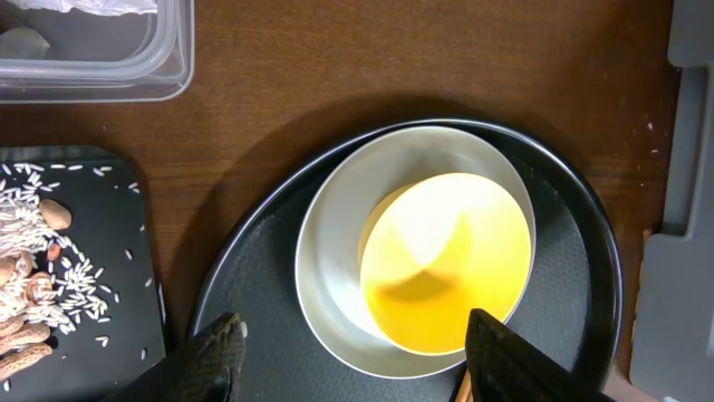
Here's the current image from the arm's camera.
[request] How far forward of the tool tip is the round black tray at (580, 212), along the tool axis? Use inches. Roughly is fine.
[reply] approx. 8 in
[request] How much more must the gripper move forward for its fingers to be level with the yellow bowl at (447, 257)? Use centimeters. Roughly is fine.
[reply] approx. 16 cm
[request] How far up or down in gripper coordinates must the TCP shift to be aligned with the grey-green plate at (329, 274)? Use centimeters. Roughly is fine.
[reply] 9 cm down
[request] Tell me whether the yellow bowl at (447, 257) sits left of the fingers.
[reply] nope
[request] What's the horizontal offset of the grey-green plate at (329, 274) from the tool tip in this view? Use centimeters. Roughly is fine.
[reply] 2 cm to the left
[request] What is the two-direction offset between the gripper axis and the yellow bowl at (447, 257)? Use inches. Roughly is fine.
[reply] 3 in to the right; 4 in down
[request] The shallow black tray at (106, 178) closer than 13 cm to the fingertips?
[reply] nope
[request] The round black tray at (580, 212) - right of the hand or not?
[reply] yep
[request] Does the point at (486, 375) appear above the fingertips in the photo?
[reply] nope
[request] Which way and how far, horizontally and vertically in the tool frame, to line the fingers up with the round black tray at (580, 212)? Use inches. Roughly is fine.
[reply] 8 in to the right; 3 in down
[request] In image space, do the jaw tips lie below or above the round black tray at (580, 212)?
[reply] below
